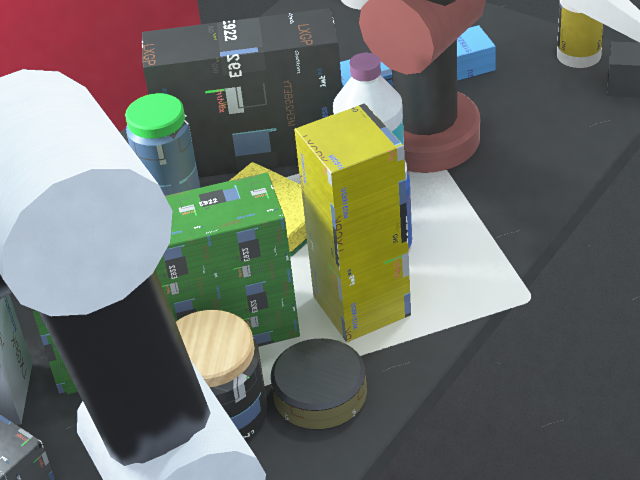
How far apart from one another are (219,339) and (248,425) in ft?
0.277

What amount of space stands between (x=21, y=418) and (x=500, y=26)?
2.499ft

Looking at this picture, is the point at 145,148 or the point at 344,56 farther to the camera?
the point at 344,56

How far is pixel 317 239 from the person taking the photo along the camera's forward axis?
1.224m

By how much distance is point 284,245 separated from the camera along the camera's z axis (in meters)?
1.188

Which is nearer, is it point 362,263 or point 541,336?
point 362,263

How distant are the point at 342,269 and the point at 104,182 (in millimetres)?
464

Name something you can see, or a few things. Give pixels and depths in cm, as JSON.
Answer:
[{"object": "box", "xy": [247, 84], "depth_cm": 137.8}]

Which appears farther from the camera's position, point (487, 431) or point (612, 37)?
point (612, 37)

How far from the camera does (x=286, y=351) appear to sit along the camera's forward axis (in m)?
1.211

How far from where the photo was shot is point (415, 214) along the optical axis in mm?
1385

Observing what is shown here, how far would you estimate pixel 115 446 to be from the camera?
0.951 m

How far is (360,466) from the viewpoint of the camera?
1.155m

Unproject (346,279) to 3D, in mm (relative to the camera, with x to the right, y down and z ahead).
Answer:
(24, 36, 1206)

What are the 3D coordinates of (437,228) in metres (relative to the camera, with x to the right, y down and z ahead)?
(0.120, -0.012, 1.366)

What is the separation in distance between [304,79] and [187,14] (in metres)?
0.669

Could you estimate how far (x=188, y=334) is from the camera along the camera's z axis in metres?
1.153

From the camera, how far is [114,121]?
194.9 cm
